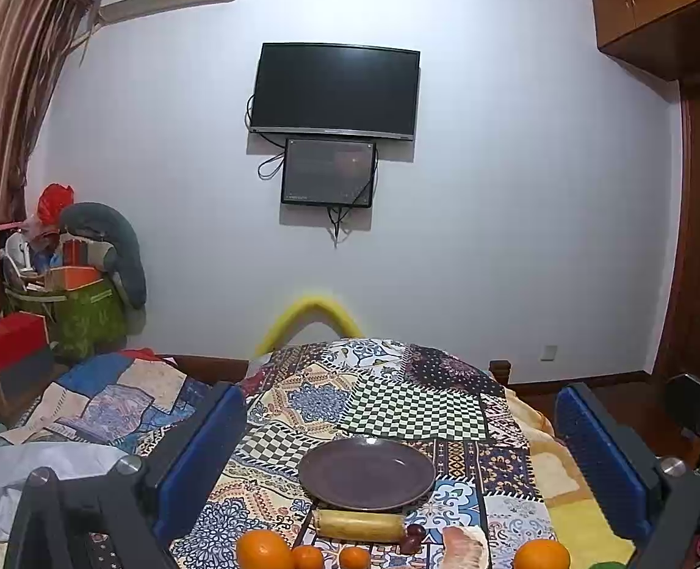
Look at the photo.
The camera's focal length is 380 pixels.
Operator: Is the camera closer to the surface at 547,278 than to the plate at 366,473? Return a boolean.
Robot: False
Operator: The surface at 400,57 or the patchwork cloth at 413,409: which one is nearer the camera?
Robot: The patchwork cloth at 413,409 is nearer.
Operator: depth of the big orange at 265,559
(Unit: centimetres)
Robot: It's 27.6 centimetres away.
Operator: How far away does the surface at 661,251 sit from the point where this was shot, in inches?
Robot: I'd say 67.3 inches.
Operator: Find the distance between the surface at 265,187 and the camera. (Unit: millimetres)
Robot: It's 1620 millimetres away.
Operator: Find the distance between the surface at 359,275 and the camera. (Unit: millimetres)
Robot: The surface at 359,275 sits about 1708 millimetres away.
